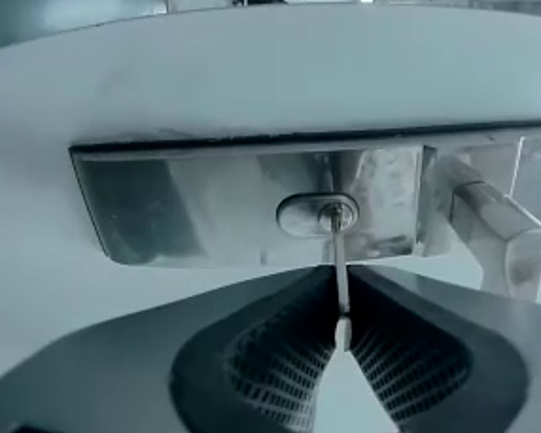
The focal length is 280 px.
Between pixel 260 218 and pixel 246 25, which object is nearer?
pixel 246 25

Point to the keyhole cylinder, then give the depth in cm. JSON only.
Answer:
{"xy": [322, 210], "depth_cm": 14.7}

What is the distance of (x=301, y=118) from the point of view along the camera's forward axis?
0.126 metres

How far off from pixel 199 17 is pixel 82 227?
147mm

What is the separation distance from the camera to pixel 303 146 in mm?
128

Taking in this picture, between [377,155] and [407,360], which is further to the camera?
[377,155]

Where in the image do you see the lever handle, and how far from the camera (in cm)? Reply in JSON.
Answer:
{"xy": [496, 227], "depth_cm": 11.3}

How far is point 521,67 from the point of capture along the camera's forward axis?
0.323 ft

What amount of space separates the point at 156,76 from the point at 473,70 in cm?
15.6

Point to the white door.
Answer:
[14,121]

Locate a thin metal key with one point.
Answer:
(341, 269)

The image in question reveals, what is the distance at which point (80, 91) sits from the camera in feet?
0.423

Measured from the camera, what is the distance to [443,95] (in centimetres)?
11.3

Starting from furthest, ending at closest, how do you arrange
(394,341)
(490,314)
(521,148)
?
1. (521,148)
2. (394,341)
3. (490,314)

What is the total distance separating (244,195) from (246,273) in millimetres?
55

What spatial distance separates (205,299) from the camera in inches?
3.73

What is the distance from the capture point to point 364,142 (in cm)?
12.4

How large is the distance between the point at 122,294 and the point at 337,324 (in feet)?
0.539

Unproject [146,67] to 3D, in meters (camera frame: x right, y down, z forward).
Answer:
(-0.060, -0.065, 0.119)

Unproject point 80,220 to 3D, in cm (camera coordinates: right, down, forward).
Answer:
(-11.9, 0.8, 17.6)

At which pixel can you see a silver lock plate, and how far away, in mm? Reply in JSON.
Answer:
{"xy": [186, 199], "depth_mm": 150}

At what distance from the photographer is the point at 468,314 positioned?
0.069m
